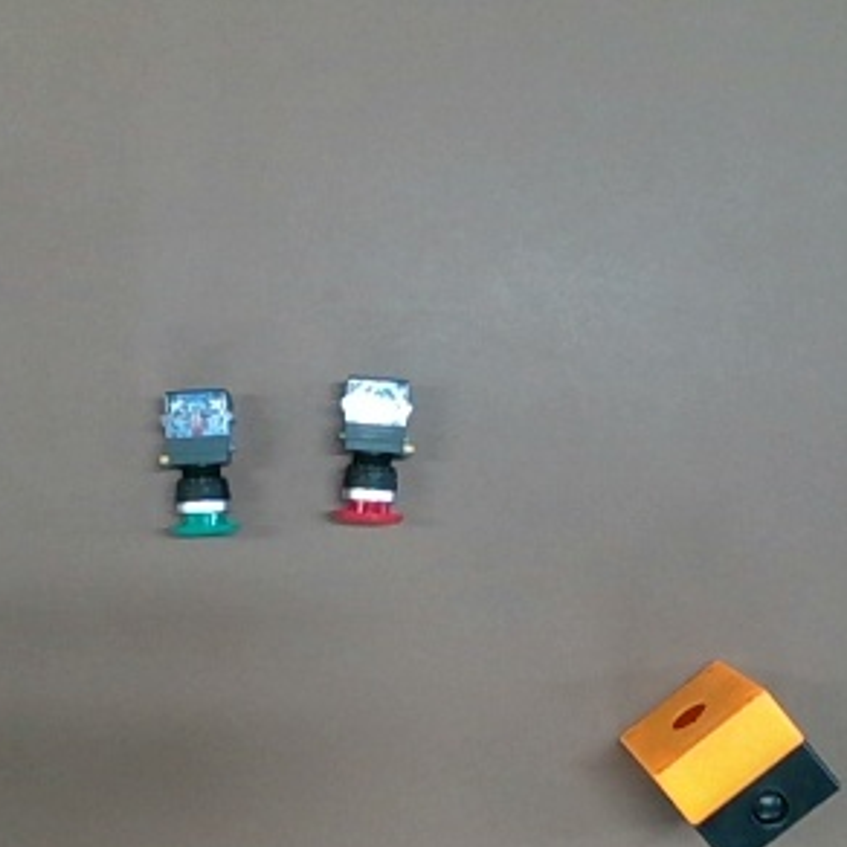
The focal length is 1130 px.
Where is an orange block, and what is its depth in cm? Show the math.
Pixel: (715, 738)
Edge pixels: (657, 782), (768, 694)
Size in the image = sqrt((768 - 657)**2 + (782 - 694)**2) = 142 px
Actual size ~ 7.1 cm
Distance from the camera = focal length * actual size / size in the image = 1130 * 7.1 / 142 = 56.5 cm
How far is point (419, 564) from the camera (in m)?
0.635
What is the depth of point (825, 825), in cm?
64.5
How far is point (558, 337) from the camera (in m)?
0.622
